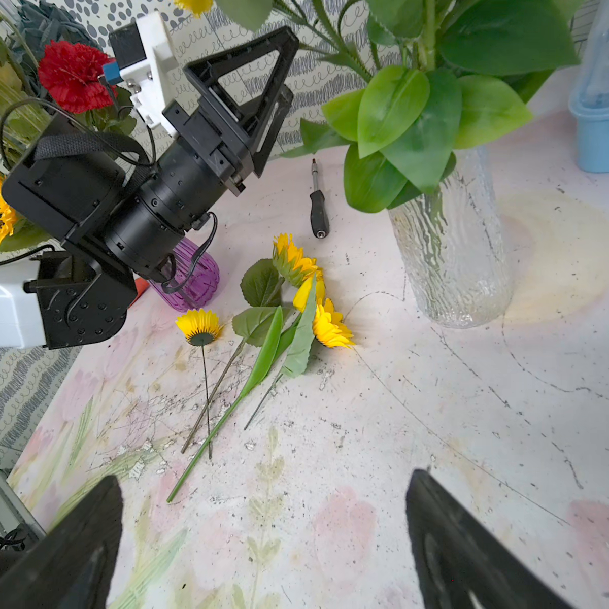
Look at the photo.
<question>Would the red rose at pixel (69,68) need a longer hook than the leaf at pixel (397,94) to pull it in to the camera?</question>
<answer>Yes.</answer>
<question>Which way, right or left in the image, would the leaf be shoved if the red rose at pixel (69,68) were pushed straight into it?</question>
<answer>Right.</answer>
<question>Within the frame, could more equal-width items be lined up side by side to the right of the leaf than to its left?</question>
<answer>No.</answer>
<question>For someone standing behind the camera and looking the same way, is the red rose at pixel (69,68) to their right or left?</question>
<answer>Left.</answer>
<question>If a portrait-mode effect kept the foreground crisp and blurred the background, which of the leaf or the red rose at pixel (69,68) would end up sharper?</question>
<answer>The leaf.</answer>
